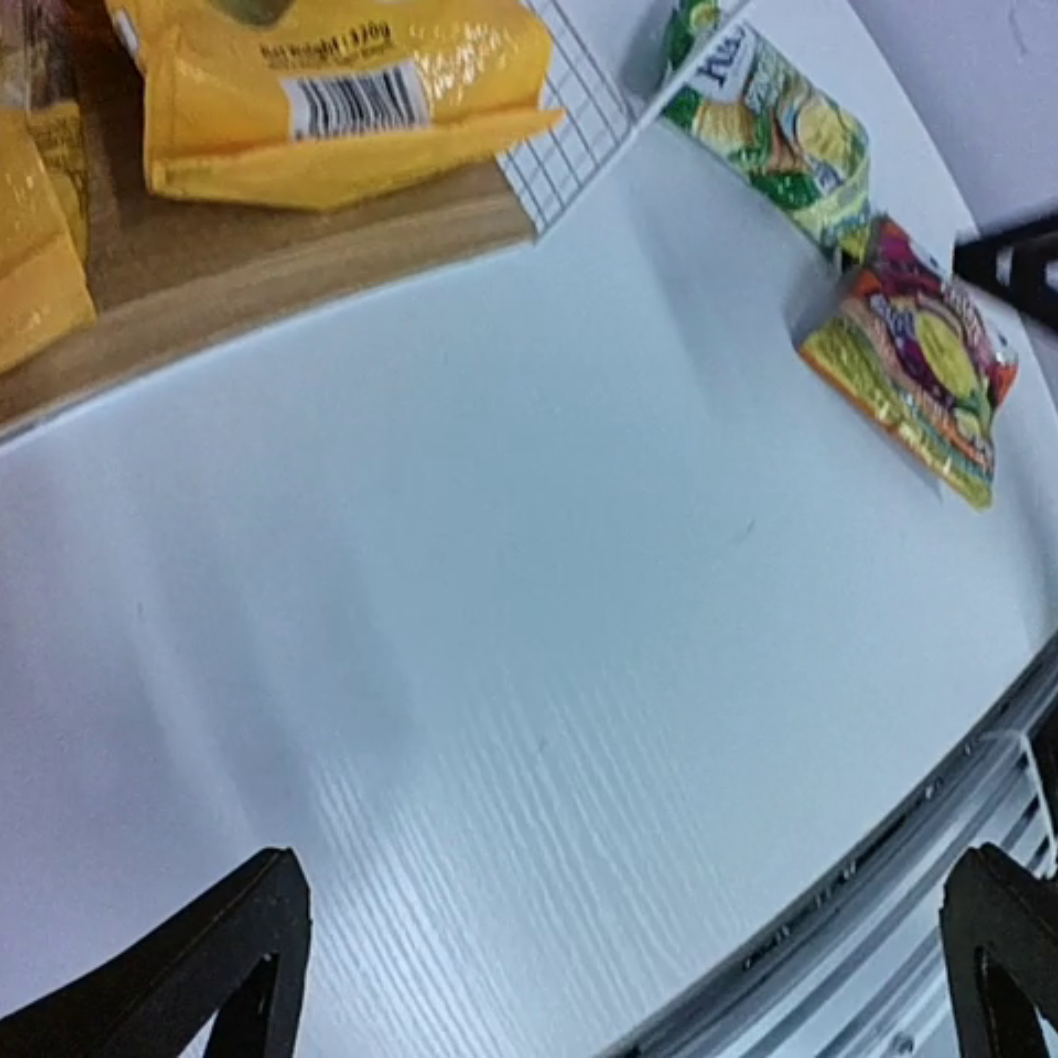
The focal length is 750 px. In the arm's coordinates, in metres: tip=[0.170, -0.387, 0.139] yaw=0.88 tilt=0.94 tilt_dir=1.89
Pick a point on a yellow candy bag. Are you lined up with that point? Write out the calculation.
Yellow candy bag: at (309, 104)
Going straight down, the gripper lands at: (358, 815)
Error right in the image ≈ -0.057 m
Error up in the image ≈ 0.175 m
Image right, in the arm's axes = (cos(yaw), sin(yaw)) = (cos(0.88), sin(0.88)) = (0.637, 0.771)
Image up, in the arm's axes = (-sin(yaw), cos(yaw)) = (-0.771, 0.637)
Move = error right × image right + error up × image up = -0.057 × (0.637, 0.771) + 0.175 × (-0.771, 0.637) = (-0.171, 0.068) m
Goal = tip + move = (0.170, -0.387) + (-0.171, 0.068) = (-0.001, -0.319) m
Length of the move = √((-0.171)² + 0.068²) = 0.184 m
Lined up (within 0.02 m)? 0.184 ≥ 0.02, so no
